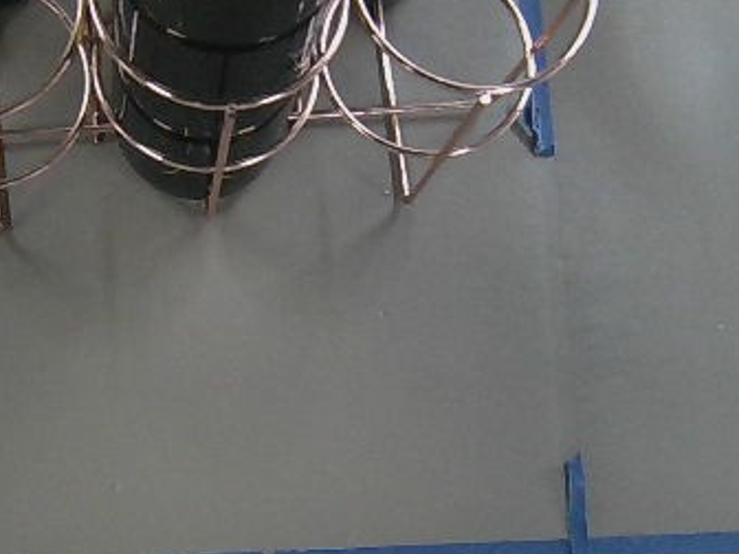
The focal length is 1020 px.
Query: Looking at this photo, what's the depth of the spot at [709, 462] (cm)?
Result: 46.6 centimeters
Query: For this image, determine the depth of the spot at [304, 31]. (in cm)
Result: 34.1 centimeters
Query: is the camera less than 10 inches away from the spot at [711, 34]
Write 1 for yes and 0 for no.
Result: 0
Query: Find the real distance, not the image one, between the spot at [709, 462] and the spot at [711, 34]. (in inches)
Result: 8.1 inches
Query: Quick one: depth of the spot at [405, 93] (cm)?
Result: 47.7 centimeters
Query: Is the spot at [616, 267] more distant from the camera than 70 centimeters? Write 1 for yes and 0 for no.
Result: 0
